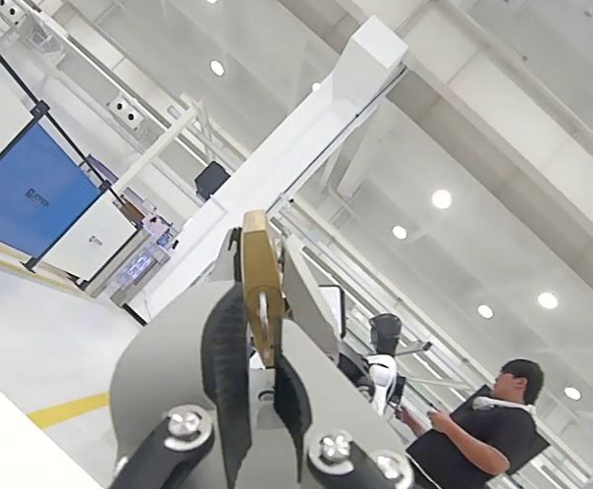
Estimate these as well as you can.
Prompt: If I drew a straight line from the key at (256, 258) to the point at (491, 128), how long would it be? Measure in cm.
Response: Around 673.9 cm.

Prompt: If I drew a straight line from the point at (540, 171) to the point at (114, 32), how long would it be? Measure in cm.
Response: Around 646.4 cm.

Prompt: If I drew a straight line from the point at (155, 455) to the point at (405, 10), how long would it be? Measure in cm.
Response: Around 707.4 cm.

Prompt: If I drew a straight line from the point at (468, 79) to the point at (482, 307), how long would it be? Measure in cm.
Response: Around 320.7 cm.

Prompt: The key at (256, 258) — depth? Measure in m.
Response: Estimated at 0.159 m.

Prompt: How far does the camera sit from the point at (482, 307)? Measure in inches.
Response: The depth is 282.7 in.

